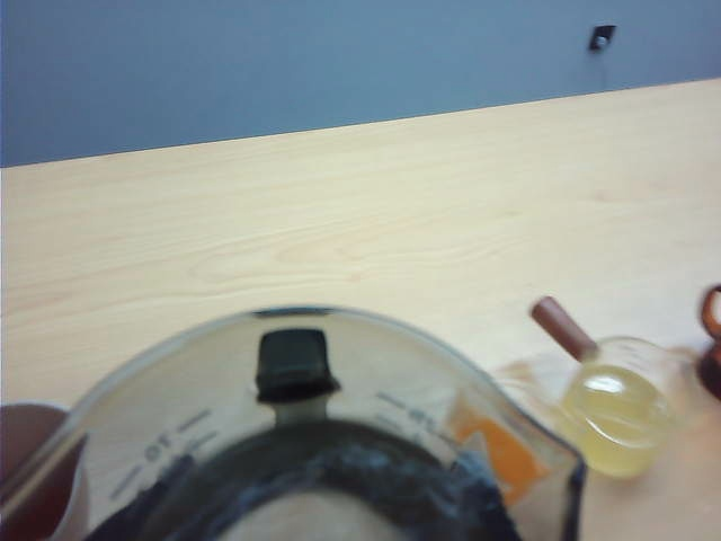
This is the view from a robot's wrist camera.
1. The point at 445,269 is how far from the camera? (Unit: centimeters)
About 40.7 cm
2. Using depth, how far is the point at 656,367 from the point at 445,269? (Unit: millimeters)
About 160 mm
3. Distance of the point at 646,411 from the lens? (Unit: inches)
About 11.2 in
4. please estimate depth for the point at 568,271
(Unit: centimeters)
About 41.1 cm
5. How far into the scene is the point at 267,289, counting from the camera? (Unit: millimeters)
About 384 mm
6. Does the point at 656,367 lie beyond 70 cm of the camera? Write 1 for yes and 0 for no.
0
